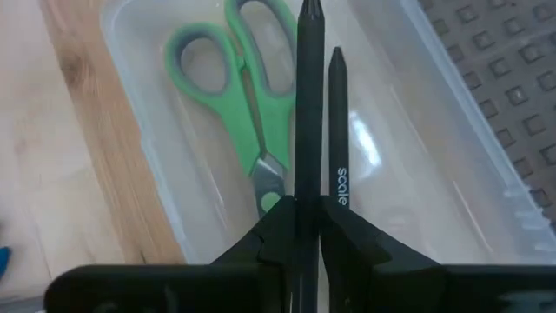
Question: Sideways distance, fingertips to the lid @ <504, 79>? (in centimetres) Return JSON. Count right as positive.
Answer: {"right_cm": 11}

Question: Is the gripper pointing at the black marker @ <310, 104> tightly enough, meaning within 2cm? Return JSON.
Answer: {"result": false}

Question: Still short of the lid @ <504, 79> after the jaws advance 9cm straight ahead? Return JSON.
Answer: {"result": false}

